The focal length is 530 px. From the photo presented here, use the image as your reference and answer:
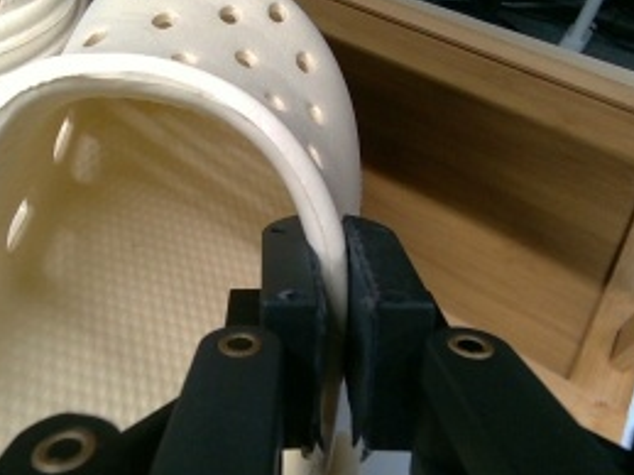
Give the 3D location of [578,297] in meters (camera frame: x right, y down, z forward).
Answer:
(0.108, 0.025, 0.230)

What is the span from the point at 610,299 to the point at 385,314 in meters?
0.187

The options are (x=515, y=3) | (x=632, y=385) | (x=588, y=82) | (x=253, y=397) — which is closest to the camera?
(x=253, y=397)

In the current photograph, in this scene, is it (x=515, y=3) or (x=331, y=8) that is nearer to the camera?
(x=331, y=8)

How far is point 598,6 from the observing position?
169.6cm

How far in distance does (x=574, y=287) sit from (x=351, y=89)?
0.158m

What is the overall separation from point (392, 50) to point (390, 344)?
0.296 meters

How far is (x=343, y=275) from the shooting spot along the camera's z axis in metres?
0.094

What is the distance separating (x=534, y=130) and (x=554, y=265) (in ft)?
0.304

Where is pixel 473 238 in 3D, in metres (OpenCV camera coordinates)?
(0.070, 0.000, 0.246)

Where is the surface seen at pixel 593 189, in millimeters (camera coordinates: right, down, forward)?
(135, -24, 272)

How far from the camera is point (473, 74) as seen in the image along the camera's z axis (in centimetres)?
32.8

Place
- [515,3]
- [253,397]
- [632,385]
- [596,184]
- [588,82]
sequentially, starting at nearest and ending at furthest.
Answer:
[253,397], [632,385], [596,184], [588,82], [515,3]

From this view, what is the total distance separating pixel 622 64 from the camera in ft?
5.824

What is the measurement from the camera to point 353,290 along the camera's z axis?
8.9 centimetres

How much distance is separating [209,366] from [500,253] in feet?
0.651

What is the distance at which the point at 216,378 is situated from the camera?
0.065m

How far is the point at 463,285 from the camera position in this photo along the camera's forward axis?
0.751ft

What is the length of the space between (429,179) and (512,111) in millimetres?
80

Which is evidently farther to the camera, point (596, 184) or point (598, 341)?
point (596, 184)

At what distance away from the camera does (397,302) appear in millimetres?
77

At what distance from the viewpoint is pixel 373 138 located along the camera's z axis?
0.283 metres
